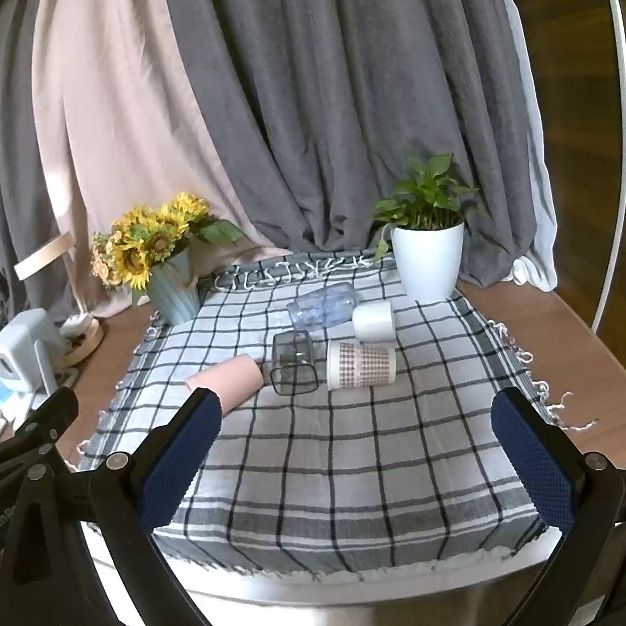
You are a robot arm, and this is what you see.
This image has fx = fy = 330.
Question: Is the white pot's width under 2in? Answer in JSON.
Answer: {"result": false}

Question: So how far away from us is the white paper cup at x=355, y=366 in this picture, in inches? Answer in JSON.
Answer: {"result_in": 17.1}

Question: How wide does the white paper cup at x=355, y=366 measure, in inches? Answer in JSON.
Answer: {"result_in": 2.3}

Question: Give the 3D distance separating the pink-beige cup at x=235, y=378 and the white paper cup at x=355, y=366. (Unit: inches) Answer in JSON.
Answer: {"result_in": 6.8}

